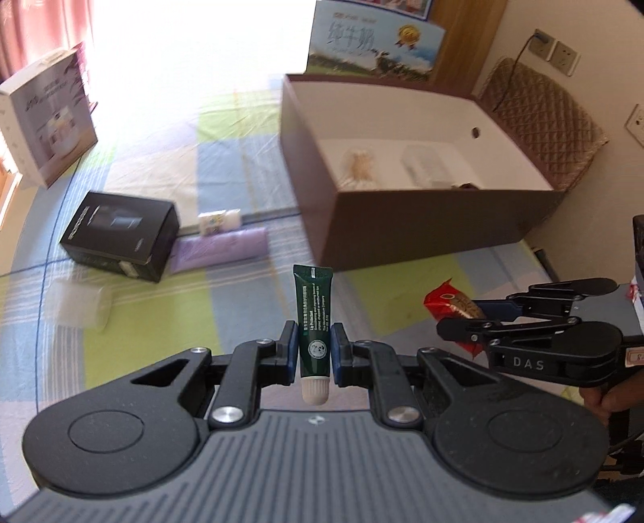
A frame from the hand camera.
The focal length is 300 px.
What distance is pixel (x=333, y=86) from the camera at (centimeters)?
Answer: 37.5 centimeters.
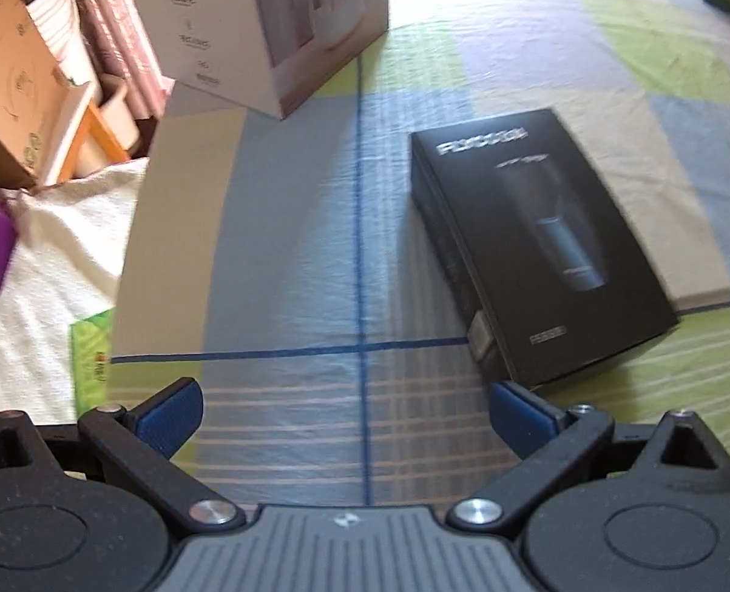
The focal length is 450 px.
What distance is pixel (x=0, y=314) from the camera at (centimeters)?
Answer: 53.1 centimeters.
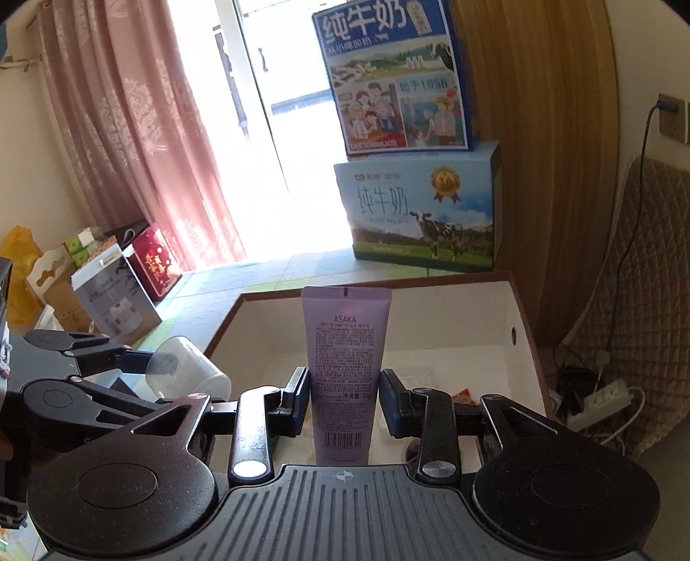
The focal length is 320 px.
What distance is pixel (x=565, y=183) from the camera at (centimeters)?
Answer: 56.1 centimeters.
